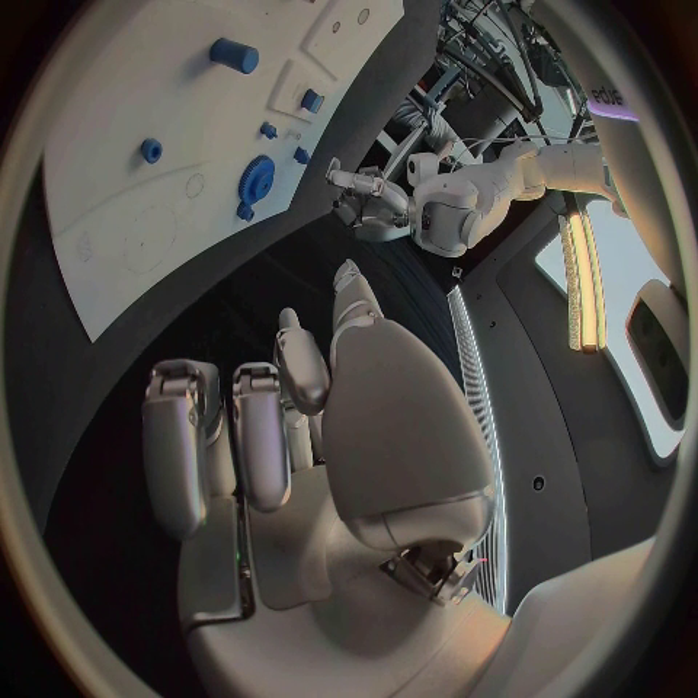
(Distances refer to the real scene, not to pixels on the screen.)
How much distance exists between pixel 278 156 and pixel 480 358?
2062 mm

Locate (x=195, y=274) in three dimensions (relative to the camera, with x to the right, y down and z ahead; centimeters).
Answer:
(-22.8, -9.3, 24.3)

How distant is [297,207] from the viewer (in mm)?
436

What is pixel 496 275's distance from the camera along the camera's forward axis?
6.378 feet

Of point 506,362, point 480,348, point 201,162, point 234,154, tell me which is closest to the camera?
point 201,162

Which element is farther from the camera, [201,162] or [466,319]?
[466,319]

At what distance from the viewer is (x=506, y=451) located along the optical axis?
41.28 inches

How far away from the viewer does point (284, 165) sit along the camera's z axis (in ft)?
0.844

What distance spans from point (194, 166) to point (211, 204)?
0.198 feet

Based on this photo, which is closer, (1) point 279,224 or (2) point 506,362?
(1) point 279,224

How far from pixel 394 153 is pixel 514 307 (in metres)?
1.650

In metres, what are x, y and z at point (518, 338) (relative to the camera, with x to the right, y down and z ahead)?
(1.610, -0.082, 1.374)

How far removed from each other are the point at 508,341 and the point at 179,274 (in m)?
2.177

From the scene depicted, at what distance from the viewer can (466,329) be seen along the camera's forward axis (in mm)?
2016

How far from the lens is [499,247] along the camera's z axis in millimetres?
2095

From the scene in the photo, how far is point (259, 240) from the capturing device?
38.0 cm

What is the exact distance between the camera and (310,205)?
510 millimetres

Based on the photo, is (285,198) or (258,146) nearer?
(258,146)

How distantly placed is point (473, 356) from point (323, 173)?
196.8 centimetres

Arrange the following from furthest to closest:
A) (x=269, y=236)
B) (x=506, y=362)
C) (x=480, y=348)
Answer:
(x=480, y=348) → (x=506, y=362) → (x=269, y=236)

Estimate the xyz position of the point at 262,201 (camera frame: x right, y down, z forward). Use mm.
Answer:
(-137, -201, 279)

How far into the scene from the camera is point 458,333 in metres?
2.079

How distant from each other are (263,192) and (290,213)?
8.47 inches
